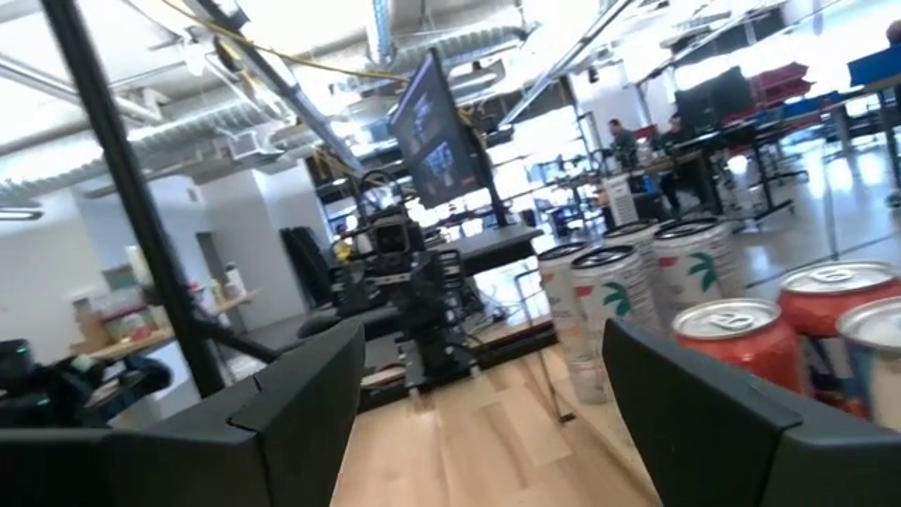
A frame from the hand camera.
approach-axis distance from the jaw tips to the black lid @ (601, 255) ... 257 mm
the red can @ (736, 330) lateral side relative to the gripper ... right
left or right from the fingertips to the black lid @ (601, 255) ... right
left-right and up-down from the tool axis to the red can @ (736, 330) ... 143 mm right, then 67 mm down
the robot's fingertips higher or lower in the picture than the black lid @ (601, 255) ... lower
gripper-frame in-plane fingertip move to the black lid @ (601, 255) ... 114 mm right, then 76 mm down
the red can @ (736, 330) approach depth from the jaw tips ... 118 mm
